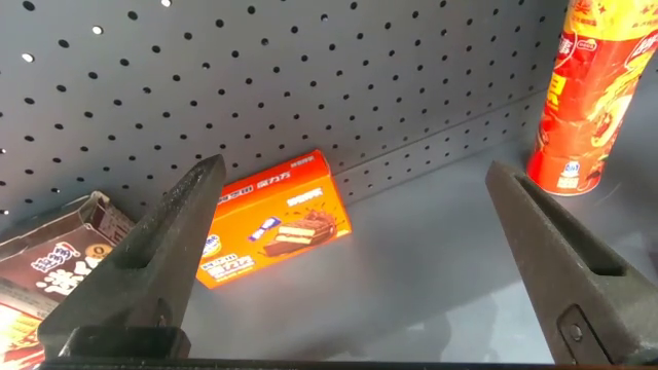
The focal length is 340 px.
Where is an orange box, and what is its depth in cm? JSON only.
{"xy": [280, 212], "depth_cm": 31.6}
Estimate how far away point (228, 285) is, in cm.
36.3
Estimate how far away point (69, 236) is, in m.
0.254
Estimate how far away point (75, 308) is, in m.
0.067
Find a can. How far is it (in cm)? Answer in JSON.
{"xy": [609, 39], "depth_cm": 22.2}
